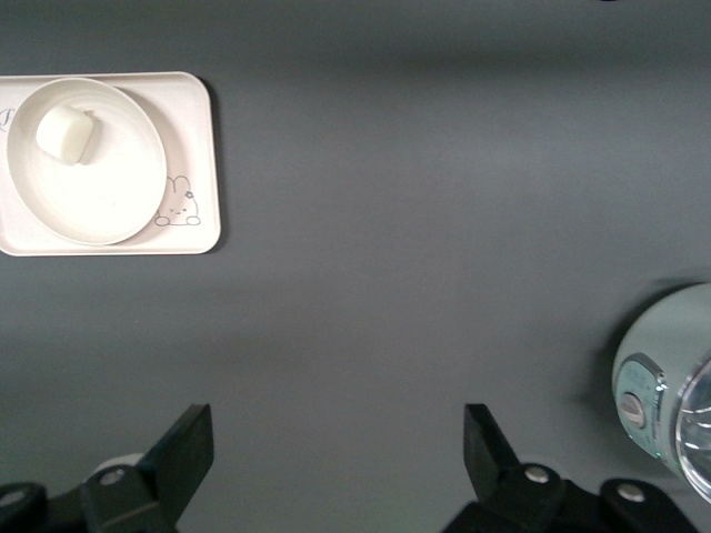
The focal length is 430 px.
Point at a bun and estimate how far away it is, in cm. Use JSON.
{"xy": [66, 133], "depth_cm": 50.9}
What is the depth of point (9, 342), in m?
0.601
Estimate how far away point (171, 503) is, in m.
0.122
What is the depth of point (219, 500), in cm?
64.5
